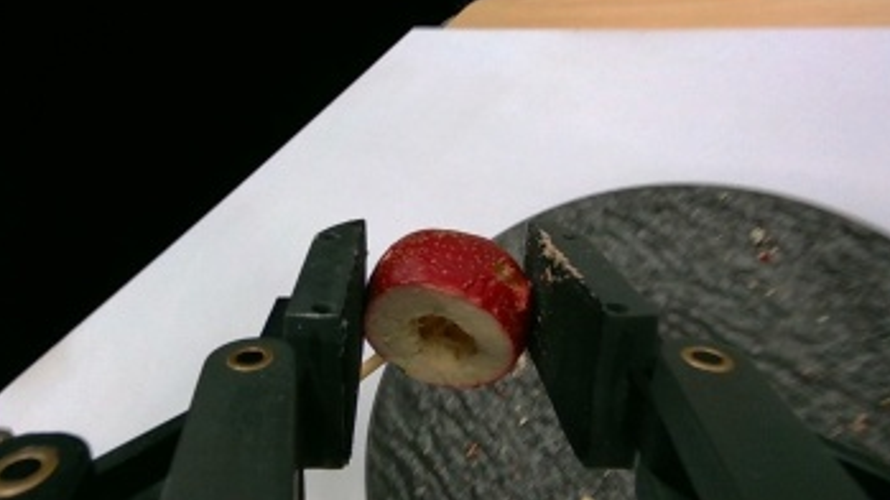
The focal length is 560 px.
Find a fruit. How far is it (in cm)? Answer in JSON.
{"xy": [450, 286], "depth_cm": 8.4}
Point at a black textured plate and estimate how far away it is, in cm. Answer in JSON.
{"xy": [768, 276], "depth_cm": 20.5}
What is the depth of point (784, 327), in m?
0.193
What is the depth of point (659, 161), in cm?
29.2
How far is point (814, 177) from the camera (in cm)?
24.2
